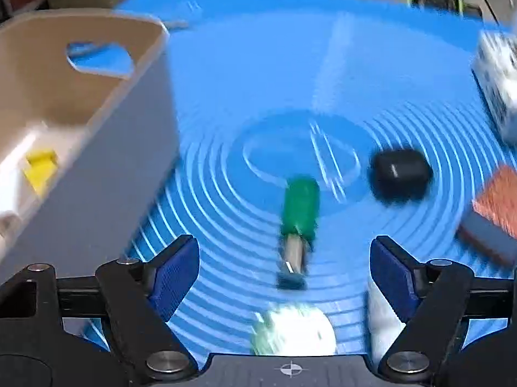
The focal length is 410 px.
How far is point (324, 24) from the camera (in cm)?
51.5
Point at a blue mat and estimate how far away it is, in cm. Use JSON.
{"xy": [402, 62], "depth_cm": 45.3}
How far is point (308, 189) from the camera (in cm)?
29.6
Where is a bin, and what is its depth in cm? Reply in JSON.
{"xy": [19, 117], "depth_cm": 34.3}
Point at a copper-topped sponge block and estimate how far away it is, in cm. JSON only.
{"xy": [505, 213], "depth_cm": 25.9}
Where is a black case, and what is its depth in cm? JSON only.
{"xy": [400, 174], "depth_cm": 30.3}
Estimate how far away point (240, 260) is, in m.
0.278
